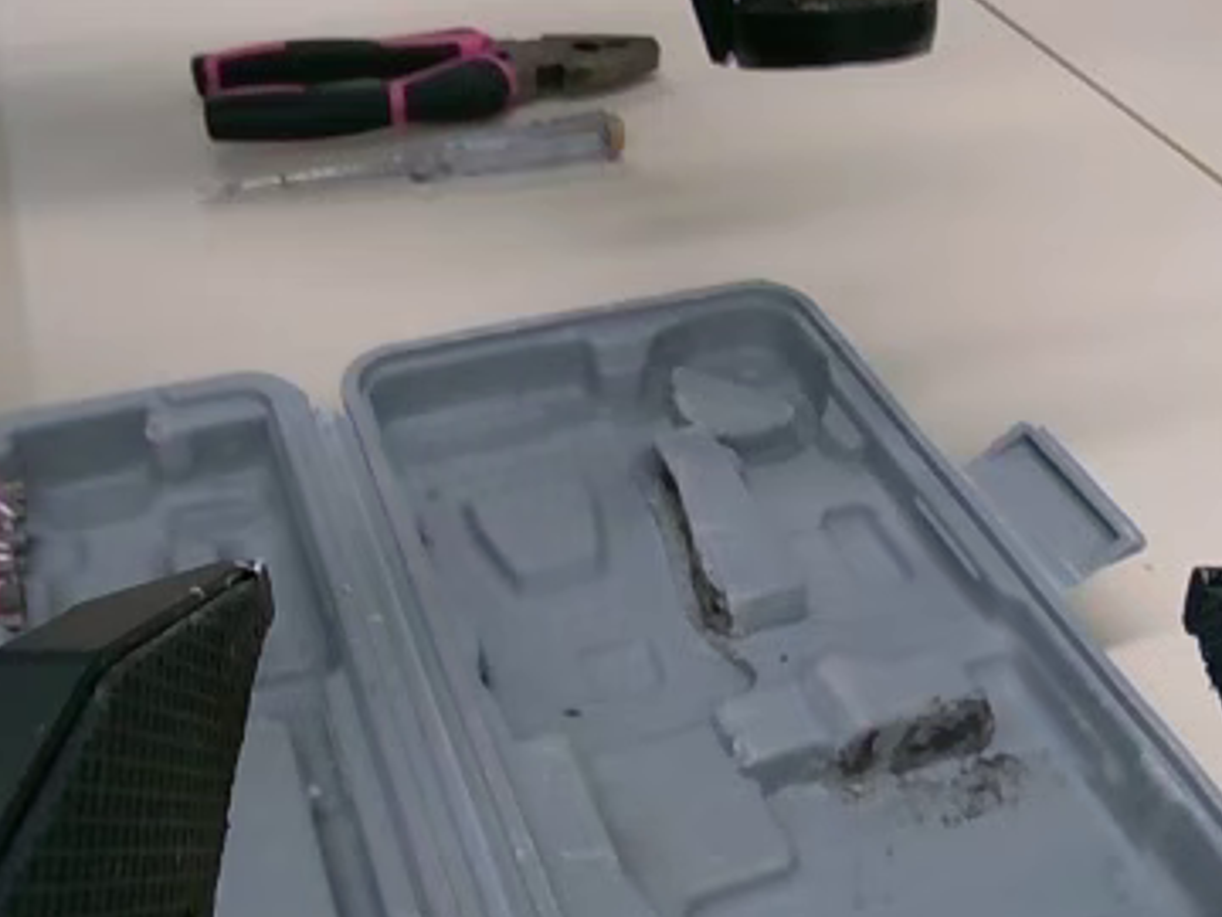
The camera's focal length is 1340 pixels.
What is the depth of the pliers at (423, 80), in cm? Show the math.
Real size ≈ 14.7 cm
Edge pixels: (203, 97), (657, 62)
Size in the image = √((657 − 203)² + (97 − 62)²) = 455 px
Depth = focal length × real size / size in the image = 1340 × 14.7 / 455 = 43.3 cm
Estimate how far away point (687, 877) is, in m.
0.227
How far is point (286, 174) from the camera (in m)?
0.406
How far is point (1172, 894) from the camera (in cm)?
22.7
